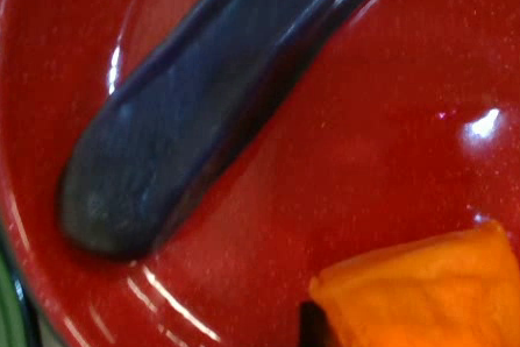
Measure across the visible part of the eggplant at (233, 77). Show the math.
True size ~ 4.0 cm
Edge pixels: (174, 29), (274, 111)
Size in the image = sqrt((274 - 174)**2 + (111 - 29)**2) = 129 px
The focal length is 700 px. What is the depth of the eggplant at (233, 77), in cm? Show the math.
Distance = focal length * true size / size in the image = 700 * 4.0 / 129 = 21.7 cm
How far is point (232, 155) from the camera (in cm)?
22.7
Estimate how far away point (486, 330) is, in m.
0.165
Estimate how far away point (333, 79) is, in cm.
24.0
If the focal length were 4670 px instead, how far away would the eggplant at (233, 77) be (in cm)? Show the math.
Distance = focal length * true size / size in the image = 4670 * 4.0 / 129 = 144.8 cm
